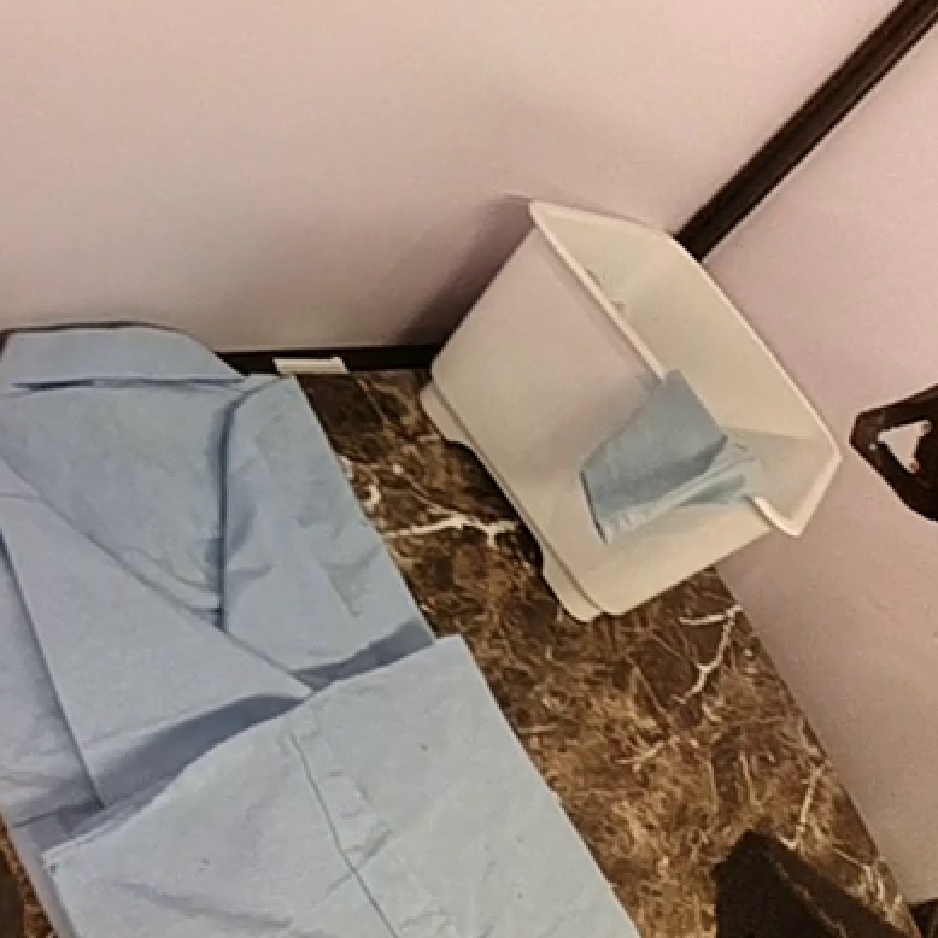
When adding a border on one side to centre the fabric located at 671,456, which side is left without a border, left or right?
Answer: left
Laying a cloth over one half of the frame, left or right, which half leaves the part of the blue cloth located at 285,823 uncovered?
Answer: right
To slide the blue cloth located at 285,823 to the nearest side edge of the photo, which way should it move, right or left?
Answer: left
